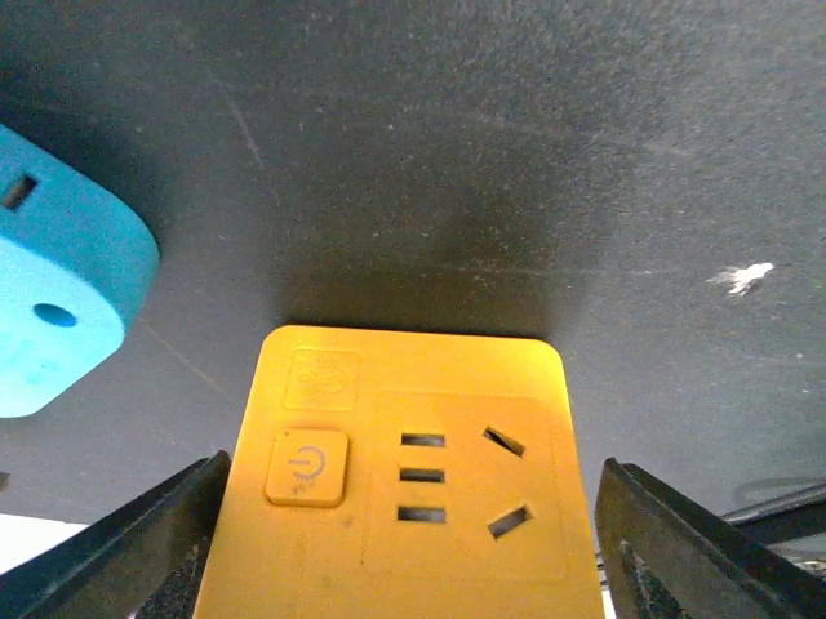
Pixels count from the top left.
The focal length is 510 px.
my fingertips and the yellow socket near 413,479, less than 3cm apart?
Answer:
Yes
